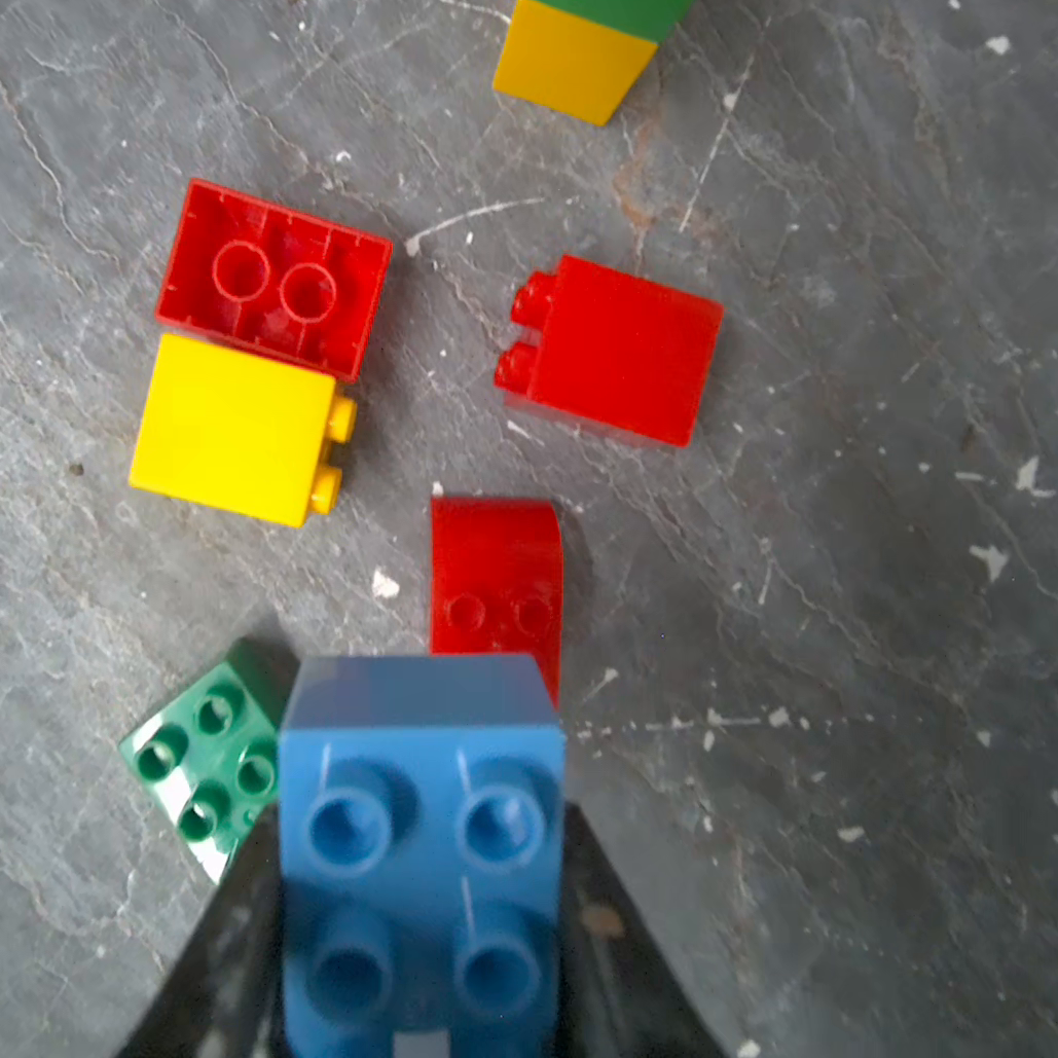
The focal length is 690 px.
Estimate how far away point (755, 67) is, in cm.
18.7
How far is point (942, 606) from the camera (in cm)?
19.1
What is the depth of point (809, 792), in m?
0.19
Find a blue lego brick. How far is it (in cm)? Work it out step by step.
Position in the image: (417, 742)
Edge pixels: (281, 856), (561, 856)
Span in pixels = 561 - 281 = 280 px
Real span ≈ 3.0 cm
Depth = focal length · real span / span in pixels = 690 · 3.0 / 280 = 7.4 cm
